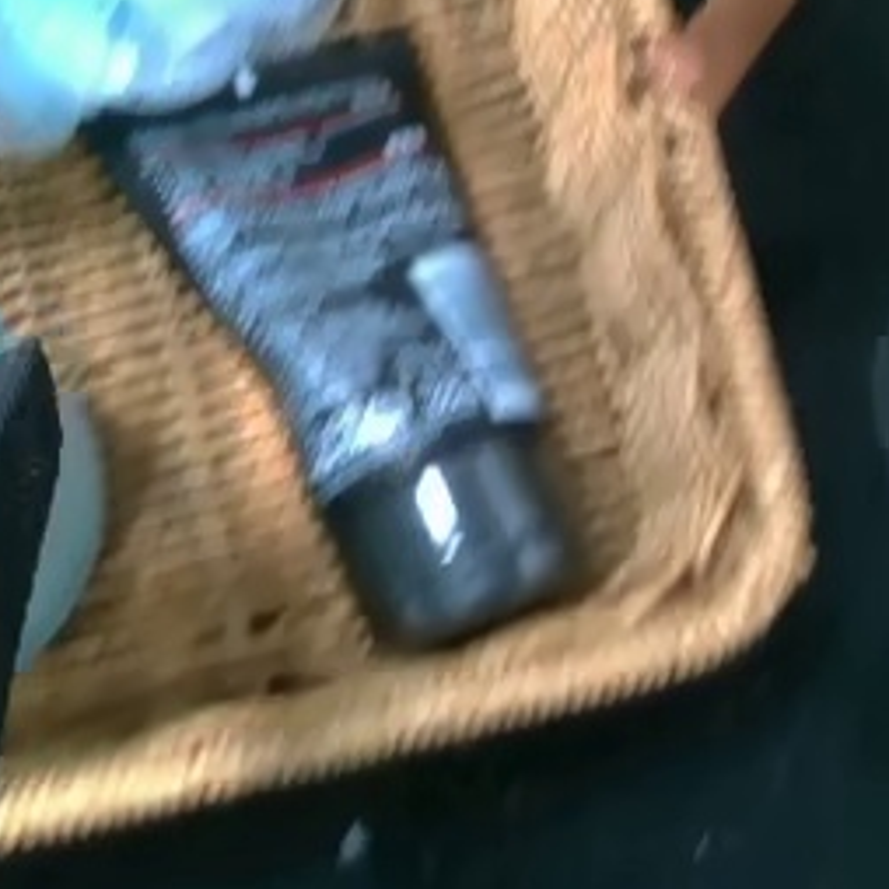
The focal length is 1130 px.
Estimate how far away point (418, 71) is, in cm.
25.5
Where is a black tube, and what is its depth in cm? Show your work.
Location: (341, 320)
Edges: (250, 91), (459, 633)
Apparent size = √((459 - 250)² + (633 - 91)²) = 581 px
Real size ≈ 11.8 cm
Distance from the camera = focal length × real size / apparent size = 1130 × 11.8 / 581 = 23.0 cm
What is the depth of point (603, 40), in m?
0.216
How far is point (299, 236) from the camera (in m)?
0.221
